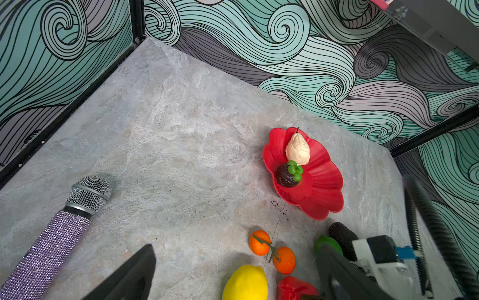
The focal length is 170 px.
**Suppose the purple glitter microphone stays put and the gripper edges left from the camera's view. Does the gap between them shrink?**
Yes

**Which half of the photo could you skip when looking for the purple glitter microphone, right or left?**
Right

